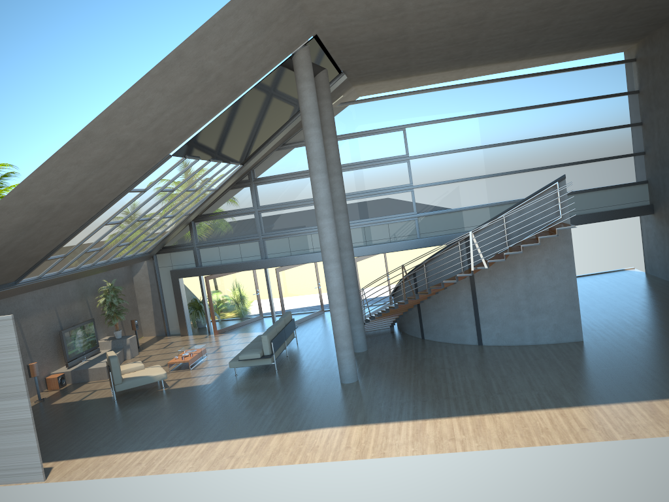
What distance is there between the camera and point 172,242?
19.7 meters

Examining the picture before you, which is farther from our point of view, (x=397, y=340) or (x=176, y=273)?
(x=176, y=273)

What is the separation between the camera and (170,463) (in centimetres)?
939

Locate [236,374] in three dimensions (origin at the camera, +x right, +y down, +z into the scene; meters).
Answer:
(-2.37, 2.99, 14.05)

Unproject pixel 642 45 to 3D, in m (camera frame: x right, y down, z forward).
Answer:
(8.99, -6.00, 16.92)

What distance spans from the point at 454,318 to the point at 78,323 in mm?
10861

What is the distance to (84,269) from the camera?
1553cm

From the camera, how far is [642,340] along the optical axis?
12098mm

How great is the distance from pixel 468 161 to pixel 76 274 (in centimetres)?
1167

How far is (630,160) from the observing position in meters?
17.9

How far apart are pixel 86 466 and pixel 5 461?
124 cm

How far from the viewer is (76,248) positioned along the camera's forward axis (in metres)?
13.5

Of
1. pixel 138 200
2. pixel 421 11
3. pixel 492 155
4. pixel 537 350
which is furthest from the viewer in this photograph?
pixel 492 155

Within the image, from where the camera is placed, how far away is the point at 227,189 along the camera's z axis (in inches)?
737

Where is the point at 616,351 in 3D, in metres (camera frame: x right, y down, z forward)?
(5.66, 2.02, 11.64)

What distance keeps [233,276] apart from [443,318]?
27.8ft

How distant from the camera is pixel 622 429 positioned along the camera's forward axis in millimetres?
8264

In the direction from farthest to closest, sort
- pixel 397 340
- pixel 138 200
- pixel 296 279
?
1. pixel 296 279
2. pixel 397 340
3. pixel 138 200

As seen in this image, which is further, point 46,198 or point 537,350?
point 537,350

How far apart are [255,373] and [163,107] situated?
6790mm

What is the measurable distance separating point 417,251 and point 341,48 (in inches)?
930

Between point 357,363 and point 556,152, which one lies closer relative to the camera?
point 357,363

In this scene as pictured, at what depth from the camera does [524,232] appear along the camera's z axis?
11.4 meters
